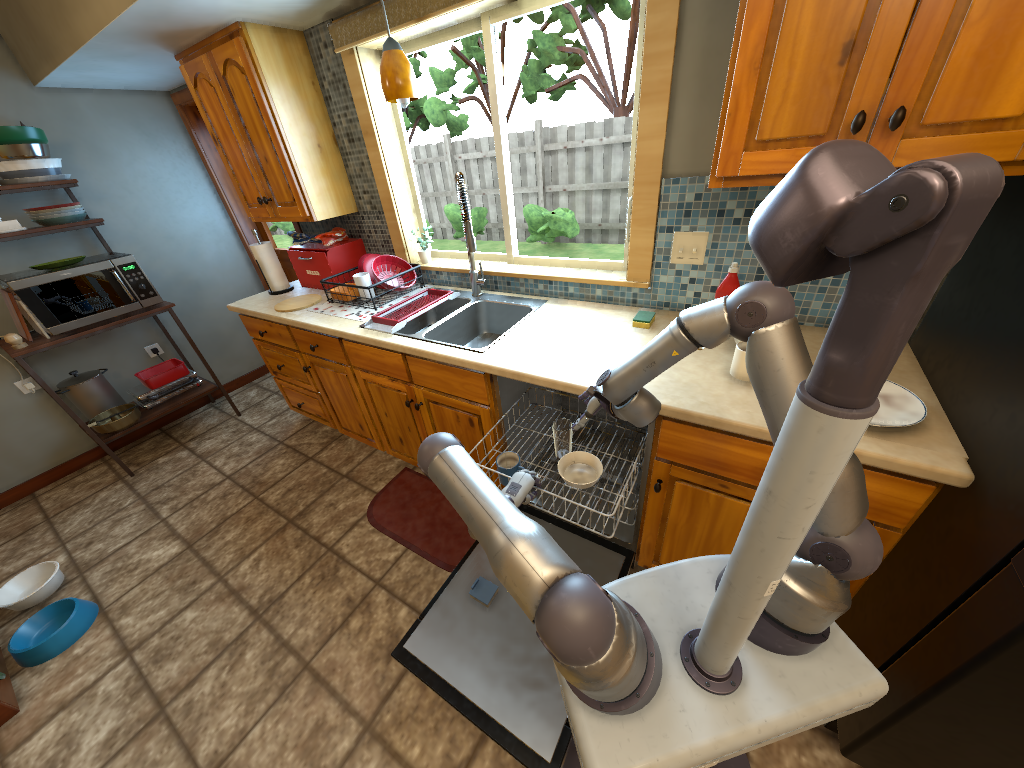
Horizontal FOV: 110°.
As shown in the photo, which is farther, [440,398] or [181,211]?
[181,211]

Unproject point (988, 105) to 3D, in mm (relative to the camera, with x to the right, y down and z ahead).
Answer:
(900, -526, 685)

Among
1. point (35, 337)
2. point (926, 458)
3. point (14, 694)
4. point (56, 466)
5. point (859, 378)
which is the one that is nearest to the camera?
point (859, 378)

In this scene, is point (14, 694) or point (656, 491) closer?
point (656, 491)

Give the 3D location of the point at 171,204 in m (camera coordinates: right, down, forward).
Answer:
(-2.442, -1.287, 2.601)

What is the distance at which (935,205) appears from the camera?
0.200 m

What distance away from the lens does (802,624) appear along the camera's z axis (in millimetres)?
564

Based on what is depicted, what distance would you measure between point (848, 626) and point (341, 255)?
270.0cm

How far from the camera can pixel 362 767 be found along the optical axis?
1117mm

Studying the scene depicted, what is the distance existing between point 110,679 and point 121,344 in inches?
85.55

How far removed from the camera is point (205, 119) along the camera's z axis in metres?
1.926

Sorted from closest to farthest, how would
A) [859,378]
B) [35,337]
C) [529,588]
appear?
[859,378]
[529,588]
[35,337]

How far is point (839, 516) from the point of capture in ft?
1.697

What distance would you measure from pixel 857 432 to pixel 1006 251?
103.7cm

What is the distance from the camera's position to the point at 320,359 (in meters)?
1.980

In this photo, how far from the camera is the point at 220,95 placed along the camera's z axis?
5.804 ft

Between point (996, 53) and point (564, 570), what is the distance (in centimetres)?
118.2

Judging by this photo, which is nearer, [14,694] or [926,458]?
[926,458]

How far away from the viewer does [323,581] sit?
1.631 metres

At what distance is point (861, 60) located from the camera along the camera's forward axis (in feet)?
2.435

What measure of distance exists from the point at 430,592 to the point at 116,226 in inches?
122.06

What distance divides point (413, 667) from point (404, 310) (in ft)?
4.670

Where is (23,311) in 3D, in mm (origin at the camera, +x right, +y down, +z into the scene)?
(-2666, -396, 1979)
